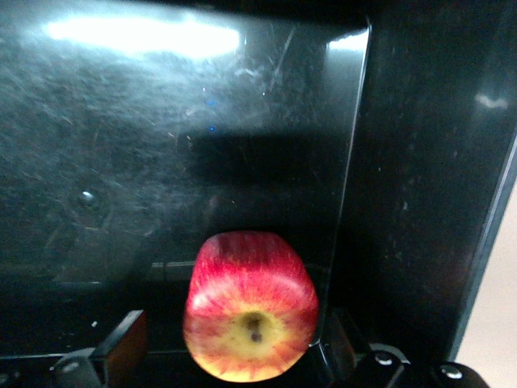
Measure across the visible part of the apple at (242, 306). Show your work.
Real size ≈ 6.3 cm
Endpoints: (186, 306), (317, 306)
Apparent size = 317 − 186 = 131 px
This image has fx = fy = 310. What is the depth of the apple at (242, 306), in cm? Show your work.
Distance from the camera = focal length × real size ÷ apparent size = 310 × 6.3 ÷ 131 = 14.9 cm
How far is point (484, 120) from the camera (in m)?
0.102
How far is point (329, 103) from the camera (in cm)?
17.5
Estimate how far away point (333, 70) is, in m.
0.169
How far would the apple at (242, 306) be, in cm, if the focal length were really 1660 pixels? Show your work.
Distance from the camera = focal length × real size ÷ apparent size = 1660 × 6.3 ÷ 131 = 79.8 cm
